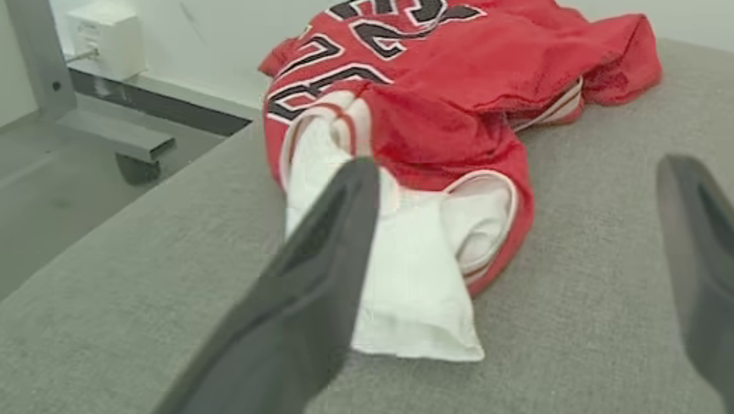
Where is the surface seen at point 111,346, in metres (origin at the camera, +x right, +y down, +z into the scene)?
(-0.092, 0.051, 0.278)

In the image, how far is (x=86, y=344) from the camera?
28.3 centimetres

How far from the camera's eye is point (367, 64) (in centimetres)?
36.4

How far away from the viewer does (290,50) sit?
15.17 inches

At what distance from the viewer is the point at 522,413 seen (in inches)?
9.03

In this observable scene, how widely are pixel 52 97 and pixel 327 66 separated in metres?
0.675

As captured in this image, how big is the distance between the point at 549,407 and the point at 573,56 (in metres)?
0.189

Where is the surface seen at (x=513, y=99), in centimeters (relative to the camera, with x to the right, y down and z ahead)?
(7.0, -5.2, 31.8)

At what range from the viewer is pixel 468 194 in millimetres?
273

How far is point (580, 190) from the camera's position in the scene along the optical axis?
1.027 ft

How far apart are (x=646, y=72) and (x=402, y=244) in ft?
0.745

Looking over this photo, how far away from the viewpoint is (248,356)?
0.249 ft

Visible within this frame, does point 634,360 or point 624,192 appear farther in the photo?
point 624,192

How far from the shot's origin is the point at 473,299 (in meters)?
0.269

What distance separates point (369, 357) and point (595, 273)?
0.096 metres

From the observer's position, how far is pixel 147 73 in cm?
104.4

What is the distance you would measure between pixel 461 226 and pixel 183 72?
0.833m

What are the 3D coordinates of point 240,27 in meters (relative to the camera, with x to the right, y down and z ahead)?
(-0.160, -0.233, 0.919)
